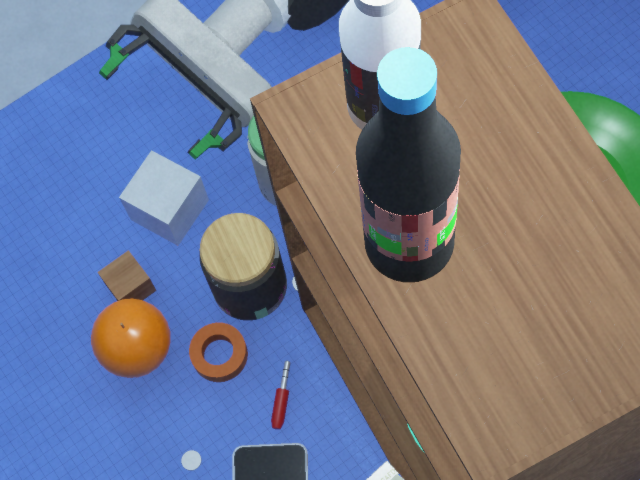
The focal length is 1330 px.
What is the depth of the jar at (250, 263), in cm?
127.9
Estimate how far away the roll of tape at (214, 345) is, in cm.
137.6
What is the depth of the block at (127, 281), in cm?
135.8
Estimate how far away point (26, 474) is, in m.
1.32
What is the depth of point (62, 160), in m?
1.45
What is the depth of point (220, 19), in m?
1.35
